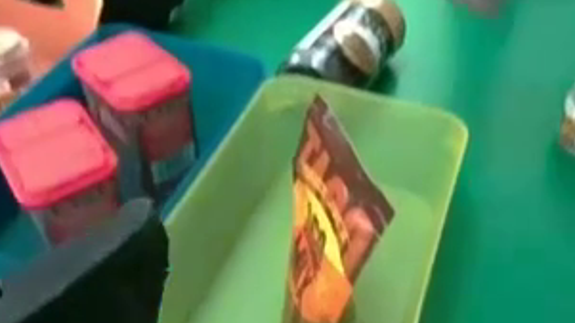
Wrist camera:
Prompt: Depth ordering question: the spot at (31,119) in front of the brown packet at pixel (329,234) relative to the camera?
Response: No

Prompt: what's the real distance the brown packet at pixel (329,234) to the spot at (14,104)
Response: Roughly 0.211 m

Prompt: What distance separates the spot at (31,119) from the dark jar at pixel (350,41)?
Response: Roughly 0.216 m

